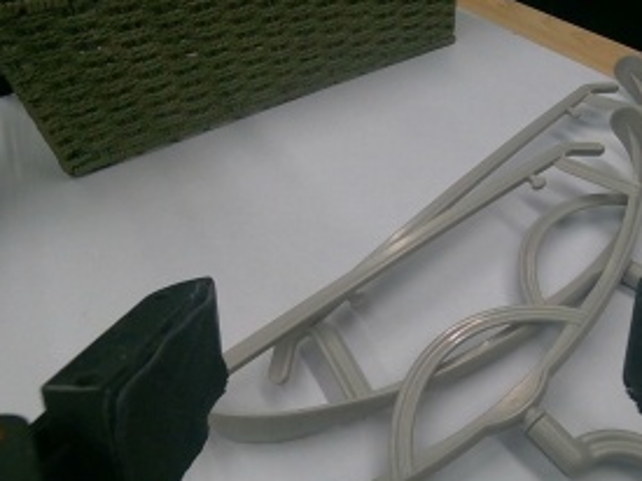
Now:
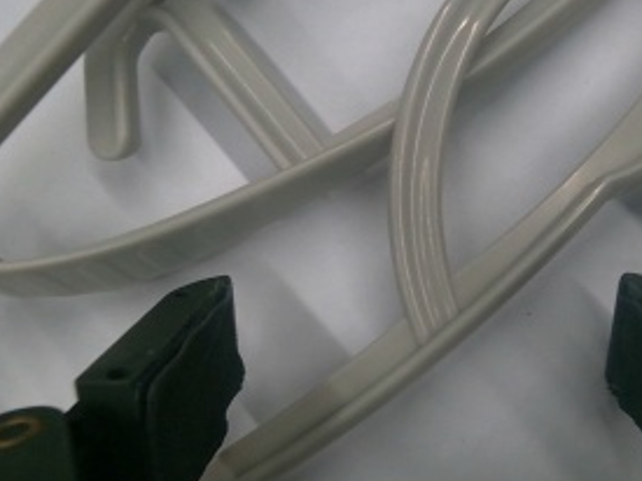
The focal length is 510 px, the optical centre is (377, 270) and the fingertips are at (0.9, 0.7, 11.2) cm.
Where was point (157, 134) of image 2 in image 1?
[294, 378]
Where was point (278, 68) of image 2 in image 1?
[356, 361]
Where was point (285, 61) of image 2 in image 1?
[359, 357]
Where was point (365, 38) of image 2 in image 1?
[396, 353]
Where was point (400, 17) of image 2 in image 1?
[413, 346]
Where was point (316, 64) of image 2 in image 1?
[372, 361]
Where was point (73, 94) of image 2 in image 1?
[267, 358]
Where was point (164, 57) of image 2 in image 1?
[305, 346]
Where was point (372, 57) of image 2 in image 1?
[397, 361]
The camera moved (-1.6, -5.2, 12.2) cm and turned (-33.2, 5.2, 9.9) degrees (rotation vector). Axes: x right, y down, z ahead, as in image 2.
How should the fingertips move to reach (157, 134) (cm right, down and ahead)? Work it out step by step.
Match in image 1: (294, 378)
Lens distortion: small
Without the rotation = (294, 378) rotated by (33.2, -5.2, -9.9) degrees = (234, 91)
Shift in x = 234 - 157 = 77 px
Pixels from centre = 234 - 377 = -143 px
Depth = (focal length * move right - pixels from centre * move ahead) / shift = (510 * (-1.6) - (-143) * 12.2) / 77 = (-816 - (-1744.6)) / 77 = 928.6 / 77 = 12.1 cm
Right of the camera = (x - centre x) * depth / focal length = (157 - 377) * 12.1 / 510 = -5.2 cm
Down from the camera = (y - centre y) * depth / focal length = (134 - 270) * 12.1 / 510 = -3.2 cm
From the fingertips = (right, down, depth) - fingertips = (-5.2, -3.2, 12.1) - (0.9, 0.7, 11.2) = (-6.1, -3.9, 0.9) cm
Between the fingers? no
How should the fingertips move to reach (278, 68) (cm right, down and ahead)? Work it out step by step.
Match in image 1: (356, 361)
Lens distortion: small, but there's too little parallax to triangulate reliably
Estimated depth ≈ 11.9 cm
Right of the camera = (x - centre x) * depth / focal length = (278 - 377) * 11.9 / 510 = -2.3 cm
Down from the camera = (y - centre y) * depth / focal length = (68 - 270) * 11.9 / 510 = -4.7 cm
From the fingertips = (right, down, depth) - fingertips = (-2.3, -4.7, 11.9) - (0.9, 0.7, 11.2) = (-3.2, -5.4, 0.7) cm
Between the fingers? no
